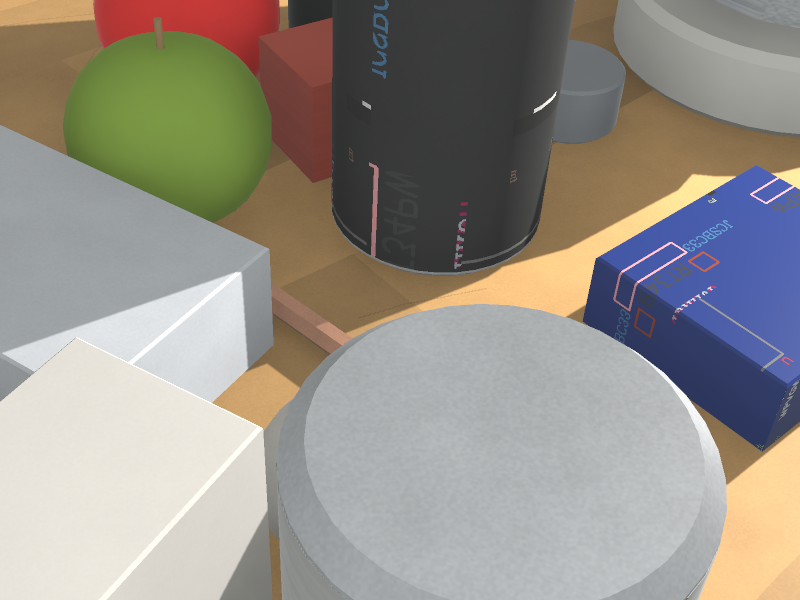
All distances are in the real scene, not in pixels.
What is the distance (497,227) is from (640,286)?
0.053m

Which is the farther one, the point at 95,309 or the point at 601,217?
the point at 601,217

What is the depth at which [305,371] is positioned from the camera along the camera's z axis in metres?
0.342

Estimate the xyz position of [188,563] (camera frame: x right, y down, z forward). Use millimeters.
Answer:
(-44, 54, 231)

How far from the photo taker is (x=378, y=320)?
1.181 feet

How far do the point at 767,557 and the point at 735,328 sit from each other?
0.214 feet

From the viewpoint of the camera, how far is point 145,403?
241 millimetres

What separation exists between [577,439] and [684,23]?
32.4 cm

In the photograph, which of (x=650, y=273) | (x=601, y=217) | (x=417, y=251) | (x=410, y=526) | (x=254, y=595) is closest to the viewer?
(x=410, y=526)

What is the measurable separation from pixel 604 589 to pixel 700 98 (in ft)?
1.127

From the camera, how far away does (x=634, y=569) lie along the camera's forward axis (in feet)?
0.482

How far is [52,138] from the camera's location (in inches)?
16.85

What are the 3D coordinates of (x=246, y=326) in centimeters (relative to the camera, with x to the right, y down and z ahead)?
(-4.5, 0.8, 32.9)

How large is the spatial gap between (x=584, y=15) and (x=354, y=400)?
0.395 metres

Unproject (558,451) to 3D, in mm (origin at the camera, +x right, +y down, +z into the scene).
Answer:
(23, 22, 162)

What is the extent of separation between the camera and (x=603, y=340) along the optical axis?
0.588 feet

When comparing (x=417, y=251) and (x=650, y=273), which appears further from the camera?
(x=417, y=251)

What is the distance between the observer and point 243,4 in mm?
414

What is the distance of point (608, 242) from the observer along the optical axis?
39.6cm

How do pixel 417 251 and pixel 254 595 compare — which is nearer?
pixel 254 595

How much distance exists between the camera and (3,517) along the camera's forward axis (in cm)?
21.8

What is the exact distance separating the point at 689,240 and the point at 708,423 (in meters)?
0.059

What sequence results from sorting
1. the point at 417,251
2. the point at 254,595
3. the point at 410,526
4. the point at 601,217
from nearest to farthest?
1. the point at 410,526
2. the point at 254,595
3. the point at 417,251
4. the point at 601,217
